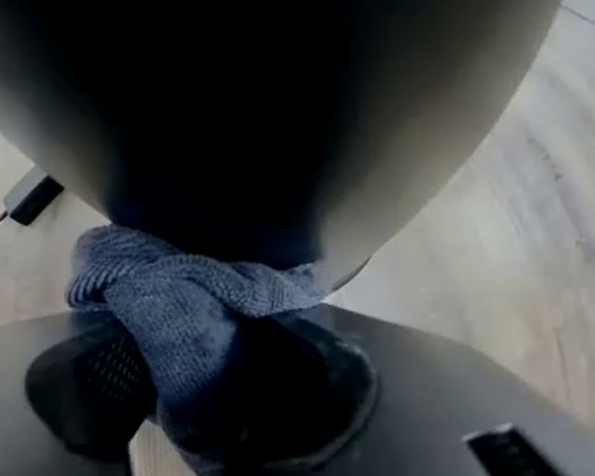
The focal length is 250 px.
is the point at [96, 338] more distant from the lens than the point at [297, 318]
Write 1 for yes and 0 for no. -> 0
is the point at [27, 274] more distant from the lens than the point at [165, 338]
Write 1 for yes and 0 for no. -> 1
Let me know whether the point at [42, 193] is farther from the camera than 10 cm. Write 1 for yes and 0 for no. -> 1
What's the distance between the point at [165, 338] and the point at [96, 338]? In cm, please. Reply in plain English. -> A straight line from the point at [165, 338] to the point at [96, 338] would be 2.2 cm long.
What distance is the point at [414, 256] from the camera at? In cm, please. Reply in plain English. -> The estimated depth of the point at [414, 256] from the camera is 22.5 cm.
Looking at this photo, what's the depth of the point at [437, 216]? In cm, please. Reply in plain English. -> The estimated depth of the point at [437, 216] from the camera is 23.7 cm.
